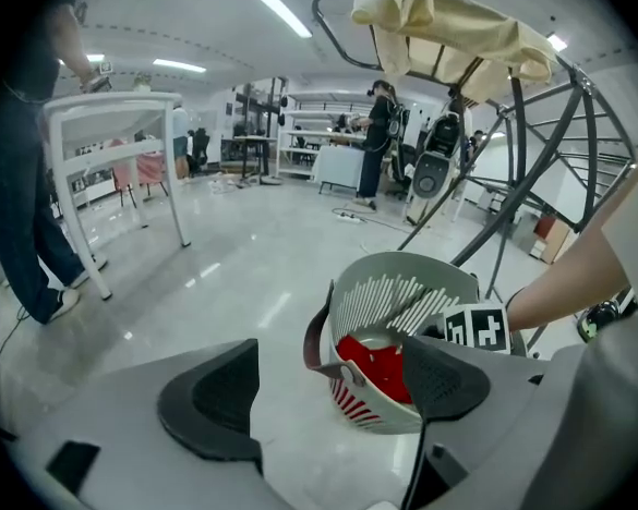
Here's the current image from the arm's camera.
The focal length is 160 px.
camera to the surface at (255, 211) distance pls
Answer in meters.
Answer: Around 1.376 m.
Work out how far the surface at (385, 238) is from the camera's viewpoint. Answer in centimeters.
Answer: Around 118.2 cm.
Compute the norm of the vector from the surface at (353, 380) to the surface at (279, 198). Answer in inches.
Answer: Around 75.0 in.
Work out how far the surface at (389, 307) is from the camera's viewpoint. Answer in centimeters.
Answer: Around 41.0 cm.
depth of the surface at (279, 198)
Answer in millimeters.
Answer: Around 1816 mm.
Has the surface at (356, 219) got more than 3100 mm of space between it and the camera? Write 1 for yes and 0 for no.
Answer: 0
